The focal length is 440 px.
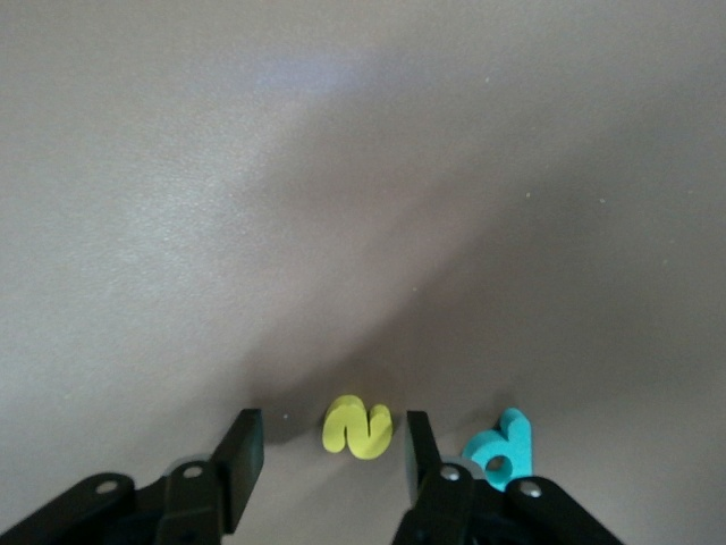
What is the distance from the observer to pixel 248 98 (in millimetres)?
143

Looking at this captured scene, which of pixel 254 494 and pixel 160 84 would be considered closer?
pixel 160 84

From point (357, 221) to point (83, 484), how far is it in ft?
0.349

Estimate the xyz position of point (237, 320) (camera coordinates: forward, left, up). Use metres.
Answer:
(0.156, 0.045, -0.016)

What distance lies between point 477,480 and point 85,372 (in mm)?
138

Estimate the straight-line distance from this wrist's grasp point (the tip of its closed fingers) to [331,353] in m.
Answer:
0.031

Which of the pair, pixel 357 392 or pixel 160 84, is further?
pixel 357 392

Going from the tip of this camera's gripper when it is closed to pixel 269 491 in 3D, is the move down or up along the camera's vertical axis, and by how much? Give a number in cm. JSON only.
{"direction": "down", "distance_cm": 2.4}

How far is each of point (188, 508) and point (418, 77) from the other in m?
0.138

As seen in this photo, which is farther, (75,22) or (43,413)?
(43,413)

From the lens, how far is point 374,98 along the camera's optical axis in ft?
0.473

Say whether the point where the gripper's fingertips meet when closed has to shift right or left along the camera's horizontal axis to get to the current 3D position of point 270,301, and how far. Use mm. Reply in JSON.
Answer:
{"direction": "left", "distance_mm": 23}

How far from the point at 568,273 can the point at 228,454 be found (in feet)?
0.420

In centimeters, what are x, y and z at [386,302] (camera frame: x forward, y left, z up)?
(15.6, -0.7, -1.0)

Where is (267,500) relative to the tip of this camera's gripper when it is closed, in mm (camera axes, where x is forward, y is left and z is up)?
(5, 27, -28)

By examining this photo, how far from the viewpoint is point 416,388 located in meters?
0.163

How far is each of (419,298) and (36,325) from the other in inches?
5.33

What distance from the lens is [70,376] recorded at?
0.157 meters

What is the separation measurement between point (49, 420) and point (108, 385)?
0.086ft

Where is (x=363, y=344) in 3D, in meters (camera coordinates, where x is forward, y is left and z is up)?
(0.159, 0.001, -0.025)

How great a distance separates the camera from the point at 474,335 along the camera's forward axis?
0.160 metres

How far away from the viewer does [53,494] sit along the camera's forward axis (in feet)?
0.539

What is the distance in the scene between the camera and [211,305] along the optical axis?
0.507 feet

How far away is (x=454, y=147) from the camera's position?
0.148 meters

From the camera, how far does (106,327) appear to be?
6.08 inches
